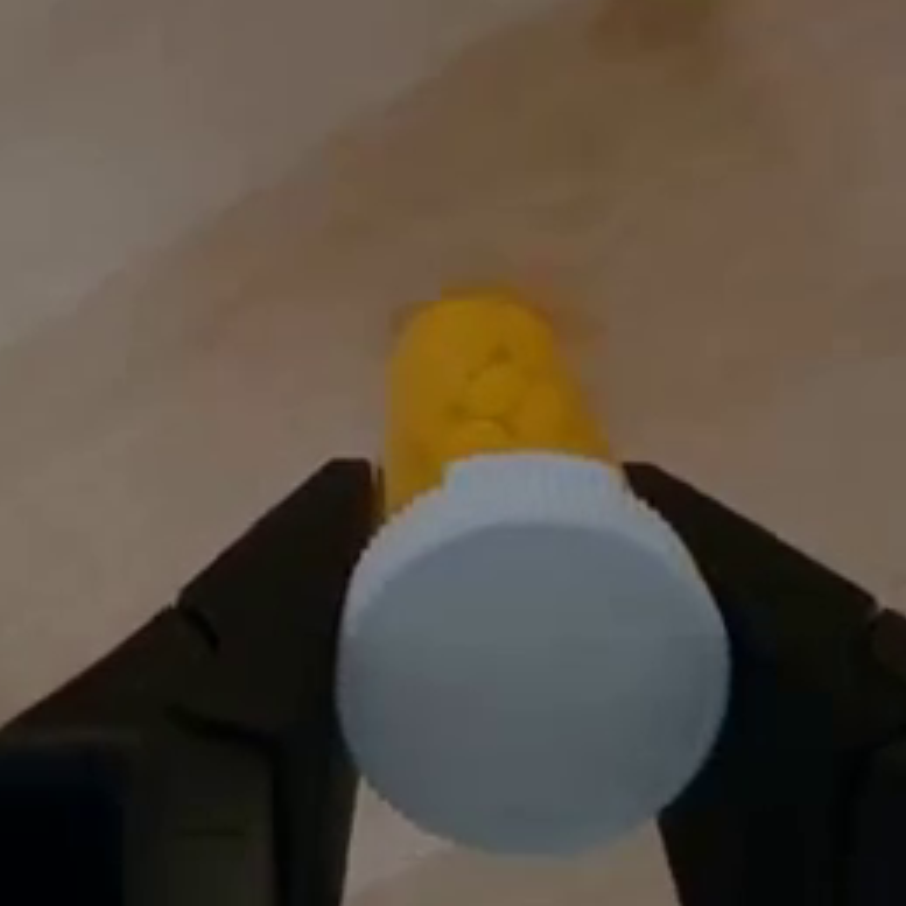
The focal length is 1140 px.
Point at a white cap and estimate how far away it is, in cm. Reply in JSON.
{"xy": [529, 631], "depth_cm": 7.6}
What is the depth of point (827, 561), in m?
0.157
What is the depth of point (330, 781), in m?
0.087
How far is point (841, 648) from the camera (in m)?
0.068
